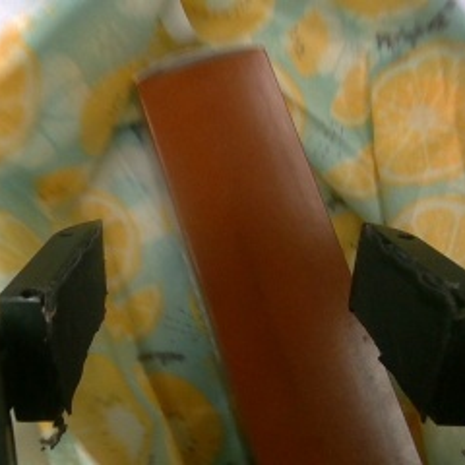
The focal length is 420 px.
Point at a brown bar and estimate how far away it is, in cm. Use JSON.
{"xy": [314, 400], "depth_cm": 12.8}
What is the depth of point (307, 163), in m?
0.142
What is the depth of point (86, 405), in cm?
14.3
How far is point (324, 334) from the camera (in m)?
0.132
